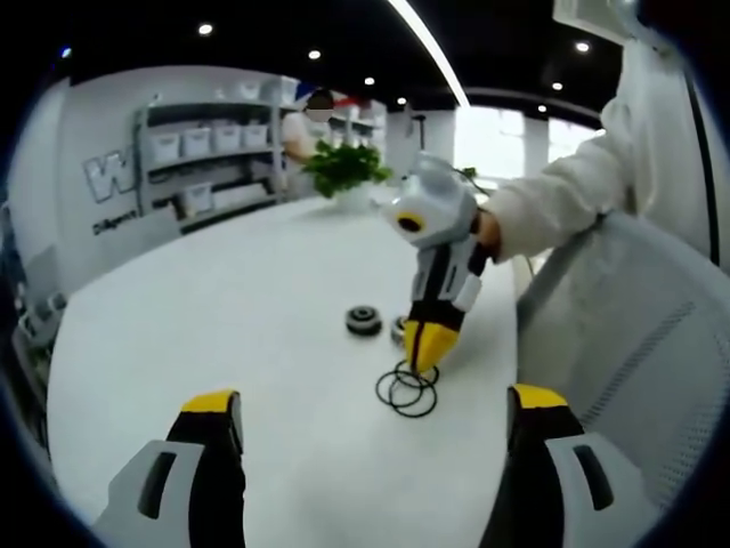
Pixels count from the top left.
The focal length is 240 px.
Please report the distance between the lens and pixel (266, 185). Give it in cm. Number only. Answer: 263.9
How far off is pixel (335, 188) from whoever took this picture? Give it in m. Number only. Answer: 0.893
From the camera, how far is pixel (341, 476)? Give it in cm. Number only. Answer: 13.0
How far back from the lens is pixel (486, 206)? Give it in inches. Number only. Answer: 9.3
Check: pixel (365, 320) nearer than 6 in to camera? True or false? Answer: False.
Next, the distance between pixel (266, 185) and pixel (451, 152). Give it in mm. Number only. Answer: 4019
